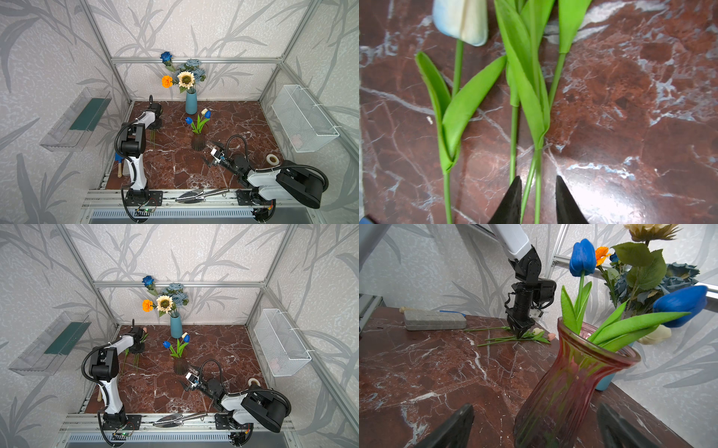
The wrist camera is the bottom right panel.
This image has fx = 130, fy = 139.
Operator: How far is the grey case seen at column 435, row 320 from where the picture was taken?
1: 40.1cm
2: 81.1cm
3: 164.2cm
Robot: 1
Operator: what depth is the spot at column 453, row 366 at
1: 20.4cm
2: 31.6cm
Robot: 2
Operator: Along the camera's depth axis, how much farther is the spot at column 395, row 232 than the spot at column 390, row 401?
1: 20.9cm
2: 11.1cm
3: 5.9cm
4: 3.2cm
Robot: 1
